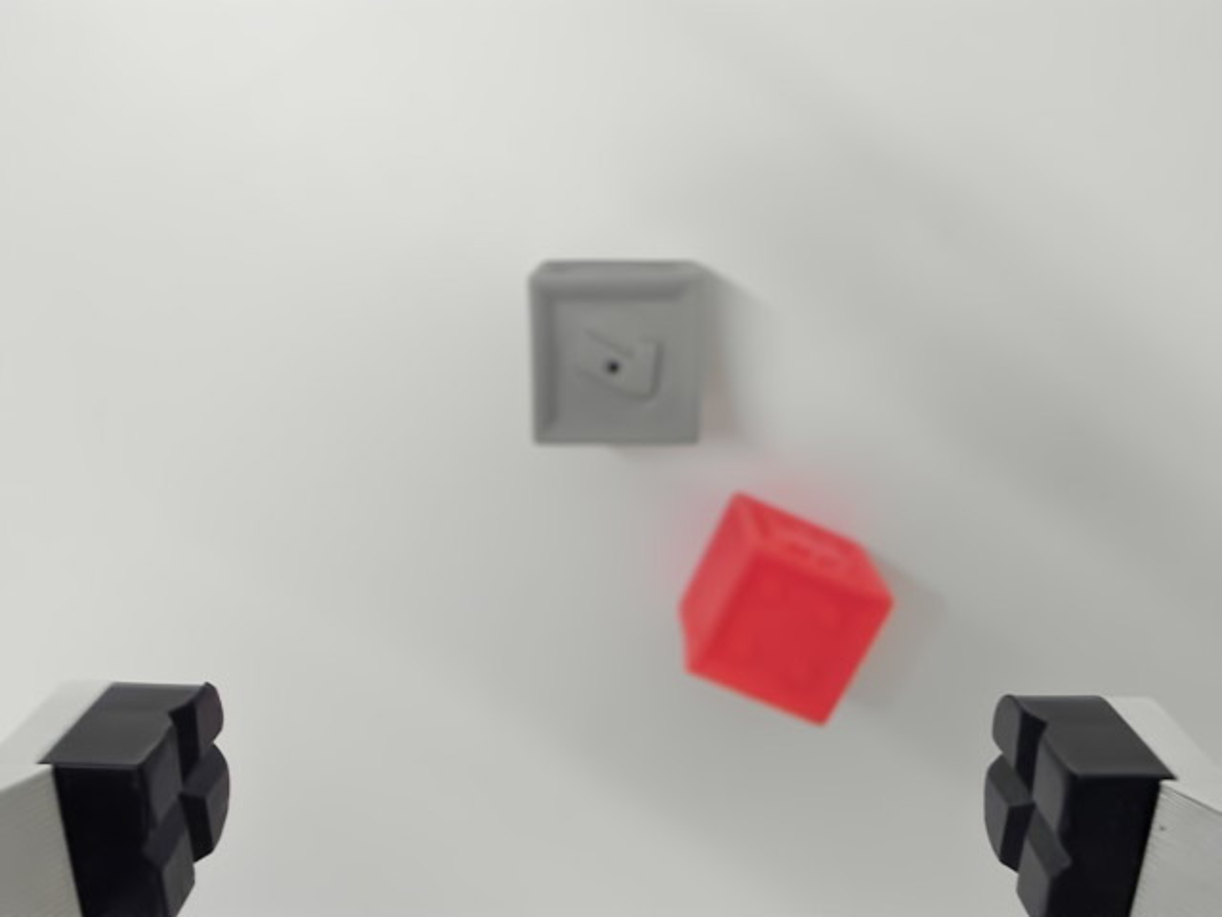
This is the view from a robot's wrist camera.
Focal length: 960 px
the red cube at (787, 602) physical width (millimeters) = 69
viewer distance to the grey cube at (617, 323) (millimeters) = 304
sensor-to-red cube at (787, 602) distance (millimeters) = 329
